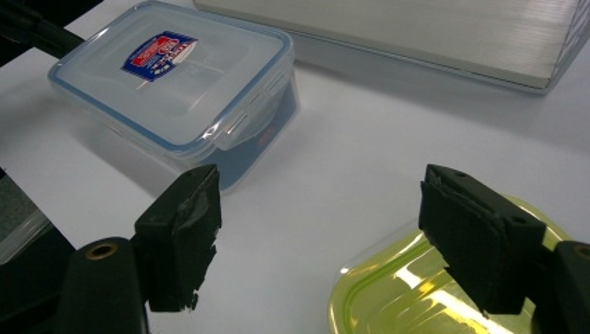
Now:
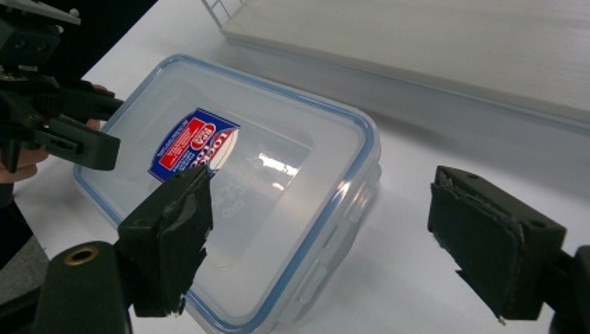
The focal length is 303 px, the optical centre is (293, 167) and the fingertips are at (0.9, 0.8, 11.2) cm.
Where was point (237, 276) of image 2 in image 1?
[186, 122]
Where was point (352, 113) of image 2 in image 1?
[277, 32]
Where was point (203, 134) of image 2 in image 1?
[169, 45]
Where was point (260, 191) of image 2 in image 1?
[208, 74]
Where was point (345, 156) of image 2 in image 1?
[269, 54]
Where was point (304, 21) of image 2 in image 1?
out of view
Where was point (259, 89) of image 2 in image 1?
[214, 19]
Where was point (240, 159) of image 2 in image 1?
[195, 57]
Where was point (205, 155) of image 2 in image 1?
[169, 56]
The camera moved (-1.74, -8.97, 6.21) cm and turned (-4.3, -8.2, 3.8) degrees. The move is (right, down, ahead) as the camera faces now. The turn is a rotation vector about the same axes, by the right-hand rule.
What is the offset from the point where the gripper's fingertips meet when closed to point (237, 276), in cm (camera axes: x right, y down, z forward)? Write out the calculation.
Same point in image 1: (186, 122)
Lens distortion: small
Without the rotation = (186, 122) rotated by (4.3, 8.2, -3.8) degrees = (228, 106)
Disparity in y = 106 - 276 = -170 px
Pixels from centre = 106 - 167 = -61 px
Depth = (focal length * move down - pixels from centre * move ahead) / disparity = (303 * (-8.97) - (-61) * 6.21) / (-170) = (-2717.91 - (-378.81)) / (-170) = -2339.1 / (-170) = 13.8 cm
Right of the camera = (x - centre x) * depth / focal length = (237 - 293) * 13.8 / 303 = -2.6 cm
Down from the camera = (y - centre y) * depth / focal length = (276 - 167) * 13.8 / 303 = 5.0 cm
Offset = (right, down, depth) - fingertips = (-2.6, 5.0, 13.8) - (0.9, 0.8, 11.2) = (-3.5, 4.2, 2.6) cm
Between the fingers? no
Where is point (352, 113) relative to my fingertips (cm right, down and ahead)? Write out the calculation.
Same point in image 1: (277, 32)
Lens distortion: small
Without the rotation = (277, 32) rotated by (4.3, 8.2, -3.8) degrees = (311, 4)
Disparity in y = 4 - 113 = -109 px
Pixels from centre = 4 - 167 = -163 px
Depth = (focal length * move down - pixels from centre * move ahead) / disparity = (303 * (-8.97) - (-163) * 6.21) / (-109) = (-2717.91 - (-1012.23)) / (-109) = -1705.68 / (-109) = 15.6 cm
Right of the camera = (x - centre x) * depth / focal length = (352 - 293) * 15.6 / 303 = 3.0 cm
Down from the camera = (y - centre y) * depth / focal length = (113 - 167) * 15.6 / 303 = -2.8 cm
Offset = (right, down, depth) - fingertips = (3.0, -2.8, 15.6) - (0.9, 0.8, 11.2) = (2.1, -3.6, 4.4) cm
Between the fingers? no
